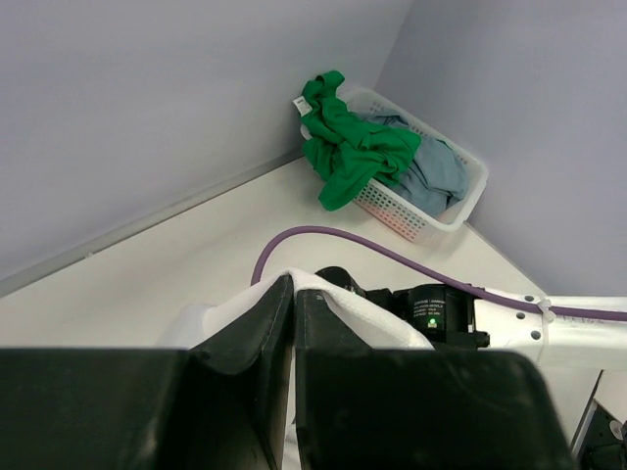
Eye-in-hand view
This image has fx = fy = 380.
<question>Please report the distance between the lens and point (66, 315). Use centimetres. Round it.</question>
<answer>Depth: 52 centimetres.</answer>
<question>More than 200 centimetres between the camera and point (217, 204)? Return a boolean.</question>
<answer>False</answer>
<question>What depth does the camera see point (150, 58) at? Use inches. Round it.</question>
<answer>18 inches from the camera.</answer>
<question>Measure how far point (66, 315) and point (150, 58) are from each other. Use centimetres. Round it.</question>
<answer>They're about 36 centimetres apart.</answer>
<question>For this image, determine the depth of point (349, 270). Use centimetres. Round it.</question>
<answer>Point (349, 270) sits about 68 centimetres away.</answer>
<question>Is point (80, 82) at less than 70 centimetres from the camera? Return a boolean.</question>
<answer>True</answer>
